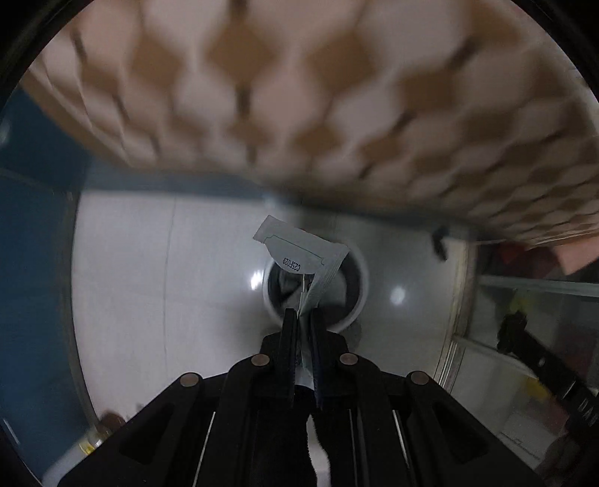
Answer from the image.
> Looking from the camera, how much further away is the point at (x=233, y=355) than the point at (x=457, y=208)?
Roughly 503 millimeters
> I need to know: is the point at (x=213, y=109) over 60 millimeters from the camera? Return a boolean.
True
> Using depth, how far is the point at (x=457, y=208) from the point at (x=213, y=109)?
Roughly 304 millimeters
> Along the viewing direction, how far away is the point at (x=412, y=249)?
Roughly 819 millimeters
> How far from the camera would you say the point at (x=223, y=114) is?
Roughly 135 millimeters
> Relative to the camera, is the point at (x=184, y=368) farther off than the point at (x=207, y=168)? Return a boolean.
True
